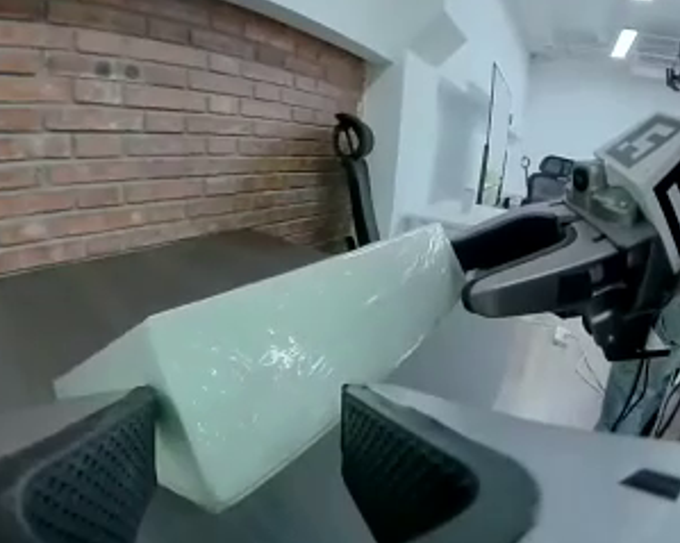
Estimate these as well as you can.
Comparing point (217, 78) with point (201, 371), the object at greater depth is point (217, 78).
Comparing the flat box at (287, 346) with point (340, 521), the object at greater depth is point (340, 521).
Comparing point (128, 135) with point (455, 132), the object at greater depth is point (455, 132).
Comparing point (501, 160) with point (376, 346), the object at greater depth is point (501, 160).
